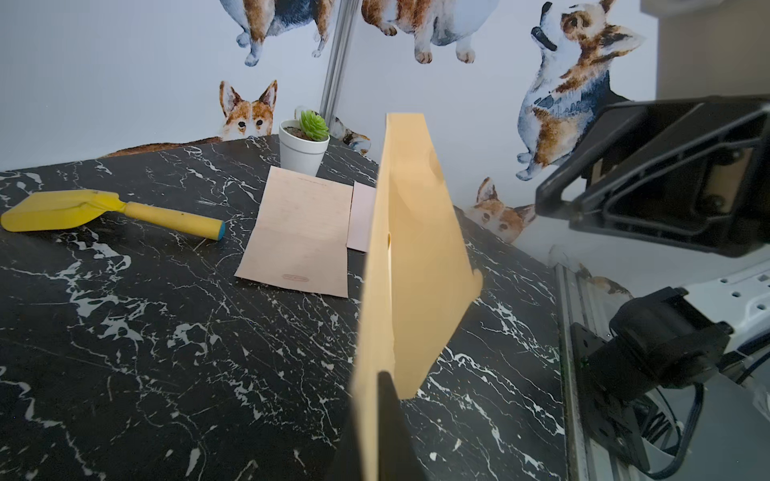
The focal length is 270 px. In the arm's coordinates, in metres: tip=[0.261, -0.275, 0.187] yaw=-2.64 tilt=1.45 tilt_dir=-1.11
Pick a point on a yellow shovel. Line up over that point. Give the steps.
Yellow shovel: pixel (60, 209)
Spot straight below the gripper: below the picture
Error right in the picture ≈ -0.298 m
Error up in the picture ≈ 0.194 m
Picture right, in the arm's axes = (cos(yaw), sin(yaw)) = (cos(-2.64), sin(-2.64)) = (-0.877, -0.481)
Picture up, in the arm's axes = (-sin(yaw), cos(yaw)) = (0.481, -0.877)
Move = error right × picture right + error up × picture up = -0.298 × (-0.877, -0.481) + 0.194 × (0.481, -0.877) = (0.355, -0.027) m
Target = tip + move = (0.261, -0.275) + (0.355, -0.027) = (0.616, -0.302) m
Distance to move = √(0.355² + (-0.027)²) = 0.356 m
Already lined up (within 0.02 m)? 0.356 ≥ 0.02, so no
